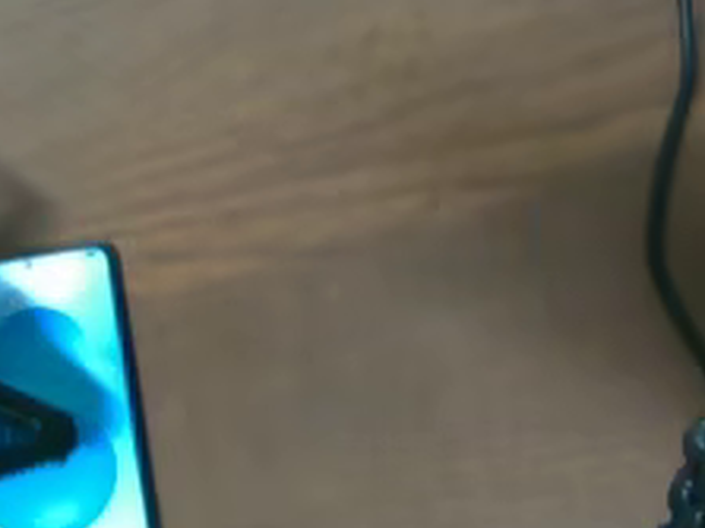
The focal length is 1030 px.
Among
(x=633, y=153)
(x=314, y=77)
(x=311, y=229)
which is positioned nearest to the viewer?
(x=633, y=153)

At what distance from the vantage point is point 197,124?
47.2cm

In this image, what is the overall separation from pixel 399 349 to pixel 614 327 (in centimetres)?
7.3

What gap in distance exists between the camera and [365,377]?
39.2 cm

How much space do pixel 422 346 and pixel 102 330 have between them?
0.133 meters

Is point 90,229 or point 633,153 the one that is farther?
point 90,229

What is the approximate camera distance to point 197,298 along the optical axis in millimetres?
432

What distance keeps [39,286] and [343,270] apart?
5.25 inches

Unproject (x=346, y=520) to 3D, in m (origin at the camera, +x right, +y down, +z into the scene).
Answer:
(-0.005, 0.088, 0.373)

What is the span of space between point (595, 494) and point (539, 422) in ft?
0.094

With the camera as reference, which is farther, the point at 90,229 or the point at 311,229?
the point at 90,229

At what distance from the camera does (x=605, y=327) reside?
1.221 feet

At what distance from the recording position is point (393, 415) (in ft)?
1.259

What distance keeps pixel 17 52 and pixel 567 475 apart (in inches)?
14.22

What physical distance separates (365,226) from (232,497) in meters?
0.117

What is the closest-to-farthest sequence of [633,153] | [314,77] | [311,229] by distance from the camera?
1. [633,153]
2. [311,229]
3. [314,77]

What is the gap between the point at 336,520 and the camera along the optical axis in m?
0.374

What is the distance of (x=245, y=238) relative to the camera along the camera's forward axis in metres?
0.436

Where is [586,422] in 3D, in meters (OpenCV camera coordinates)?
(0.072, 0.050, 0.362)

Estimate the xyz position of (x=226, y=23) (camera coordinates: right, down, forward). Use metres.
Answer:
(-0.062, -0.117, 0.494)

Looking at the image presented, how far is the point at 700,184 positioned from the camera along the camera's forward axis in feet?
1.256

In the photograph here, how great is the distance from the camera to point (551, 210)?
0.397 meters
